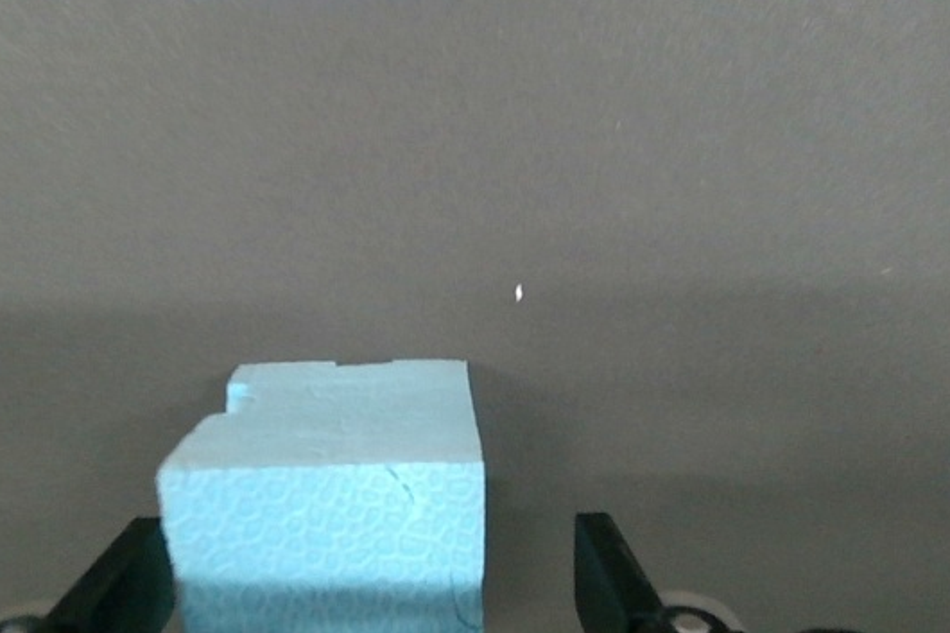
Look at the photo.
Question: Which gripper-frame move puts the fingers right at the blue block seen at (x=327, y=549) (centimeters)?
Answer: 0.7 centimetres to the left, then 1.9 centimetres up, then 3.4 centimetres back

